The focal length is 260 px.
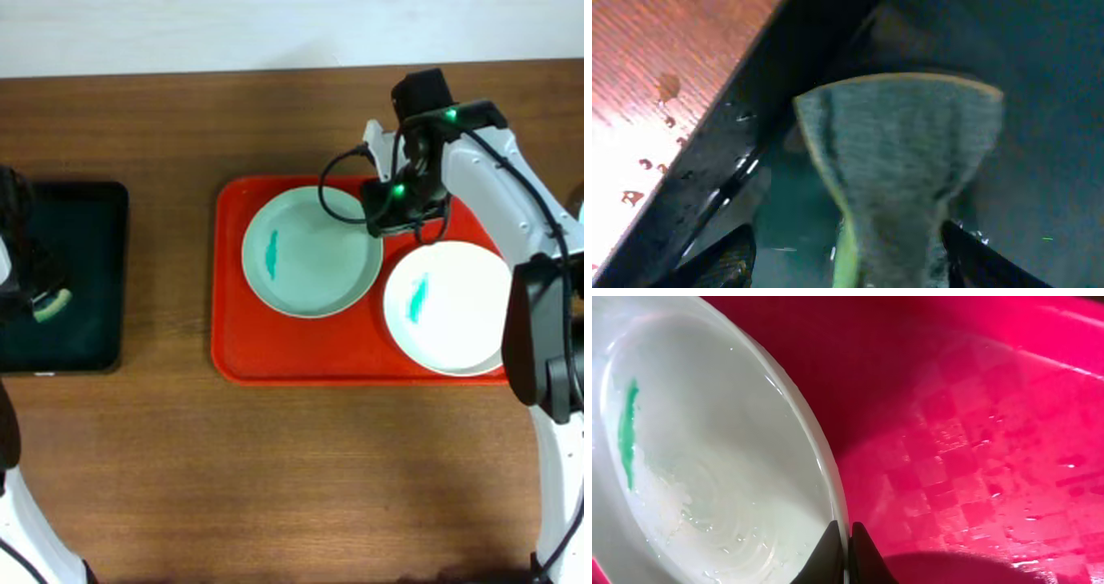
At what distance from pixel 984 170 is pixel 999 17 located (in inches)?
2.02

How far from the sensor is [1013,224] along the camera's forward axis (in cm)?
9.6

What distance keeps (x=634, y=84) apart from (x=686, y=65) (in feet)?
0.08

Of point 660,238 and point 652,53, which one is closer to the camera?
point 660,238

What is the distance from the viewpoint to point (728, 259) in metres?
0.07

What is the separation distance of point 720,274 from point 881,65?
8.0 cm

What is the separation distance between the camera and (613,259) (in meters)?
0.06

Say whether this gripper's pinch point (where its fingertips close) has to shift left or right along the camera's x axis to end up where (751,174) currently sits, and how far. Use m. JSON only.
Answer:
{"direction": "left", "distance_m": 0.036}

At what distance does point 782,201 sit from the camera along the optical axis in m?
0.10

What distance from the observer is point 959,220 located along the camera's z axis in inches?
3.83

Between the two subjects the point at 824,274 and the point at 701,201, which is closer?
the point at 701,201

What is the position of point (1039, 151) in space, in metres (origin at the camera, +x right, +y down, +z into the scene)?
(0.067, 0.002, 0.090)

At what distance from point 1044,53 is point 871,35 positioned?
57 millimetres

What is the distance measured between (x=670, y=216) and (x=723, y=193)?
26mm

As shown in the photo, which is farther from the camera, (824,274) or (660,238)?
(824,274)

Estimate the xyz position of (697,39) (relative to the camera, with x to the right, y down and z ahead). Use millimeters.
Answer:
(-56, -39, 94)

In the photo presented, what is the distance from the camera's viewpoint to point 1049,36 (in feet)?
0.27

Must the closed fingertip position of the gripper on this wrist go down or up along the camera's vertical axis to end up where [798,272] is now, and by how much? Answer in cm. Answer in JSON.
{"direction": "down", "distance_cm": 2.0}

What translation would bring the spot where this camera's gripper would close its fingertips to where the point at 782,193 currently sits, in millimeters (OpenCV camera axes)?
(-25, -15, 6)

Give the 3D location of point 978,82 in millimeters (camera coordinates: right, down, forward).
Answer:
(44, -21, 87)

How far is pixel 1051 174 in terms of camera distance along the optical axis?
0.09 m

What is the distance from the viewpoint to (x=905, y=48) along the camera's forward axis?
8.7cm

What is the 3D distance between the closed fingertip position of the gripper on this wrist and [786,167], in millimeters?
34

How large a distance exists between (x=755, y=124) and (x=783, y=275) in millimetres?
70

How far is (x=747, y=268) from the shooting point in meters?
0.09
